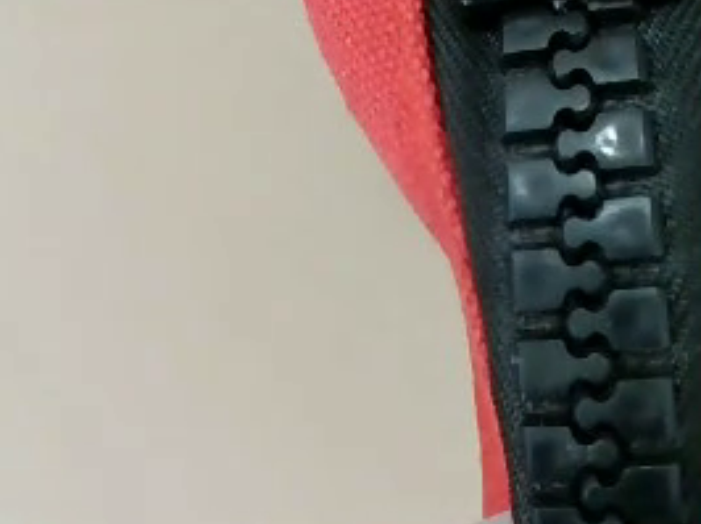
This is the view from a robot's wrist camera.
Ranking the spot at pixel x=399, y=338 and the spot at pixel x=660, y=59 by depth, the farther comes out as the spot at pixel x=399, y=338.
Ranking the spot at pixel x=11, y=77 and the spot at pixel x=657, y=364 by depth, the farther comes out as the spot at pixel x=11, y=77.
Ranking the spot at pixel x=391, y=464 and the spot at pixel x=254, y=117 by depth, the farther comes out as the spot at pixel x=391, y=464.
